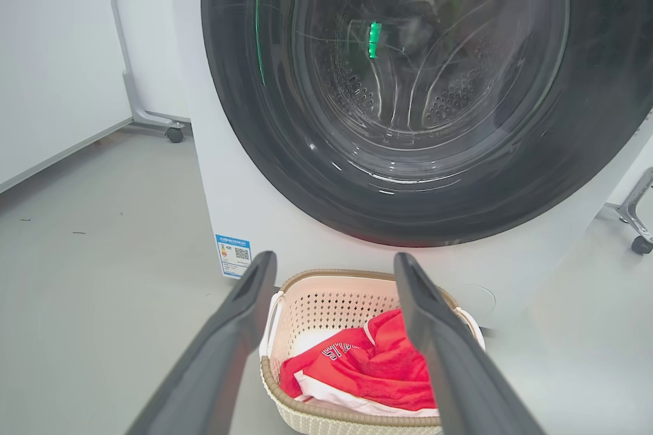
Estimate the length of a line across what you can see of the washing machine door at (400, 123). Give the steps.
Actual size: about 39.9 cm
Edges: (230, 123), (641, 123)
Apparent size = 641 - 230 = 411 px
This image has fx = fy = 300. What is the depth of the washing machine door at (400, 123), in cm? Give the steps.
Distance = focal length * actual size / apparent size = 300 * 39.9 / 411 = 29.1 cm
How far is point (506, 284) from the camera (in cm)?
44.8
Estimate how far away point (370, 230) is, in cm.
39.0
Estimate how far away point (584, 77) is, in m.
0.25
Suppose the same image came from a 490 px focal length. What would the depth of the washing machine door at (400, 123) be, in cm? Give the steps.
Distance = focal length * actual size / apparent size = 490 * 39.9 / 411 = 47.6 cm
